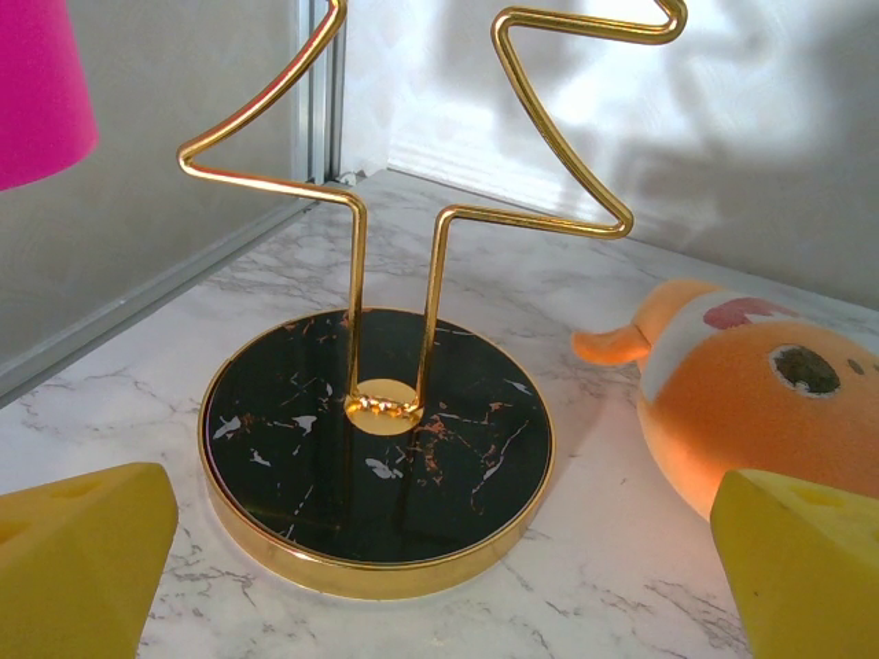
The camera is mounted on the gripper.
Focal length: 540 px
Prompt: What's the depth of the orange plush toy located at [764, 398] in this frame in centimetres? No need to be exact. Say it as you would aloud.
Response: Eighteen centimetres.

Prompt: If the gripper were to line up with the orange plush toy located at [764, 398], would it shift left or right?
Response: Right.

